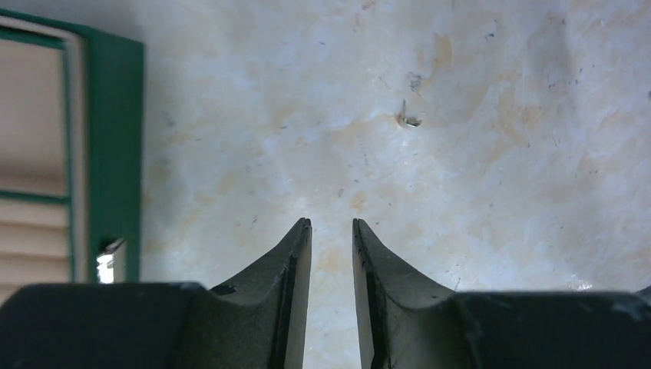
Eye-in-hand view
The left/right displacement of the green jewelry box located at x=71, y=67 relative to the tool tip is 0.102 metres to the left.
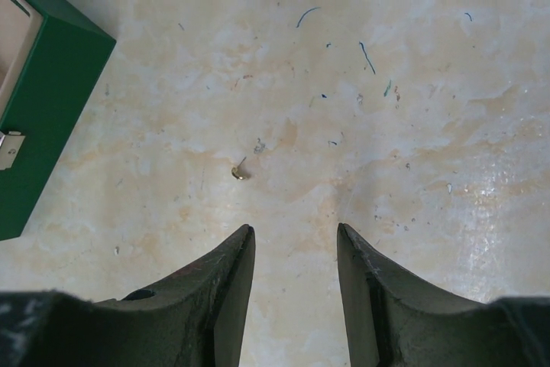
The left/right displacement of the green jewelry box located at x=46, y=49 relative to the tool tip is 0.186 metres to the left.
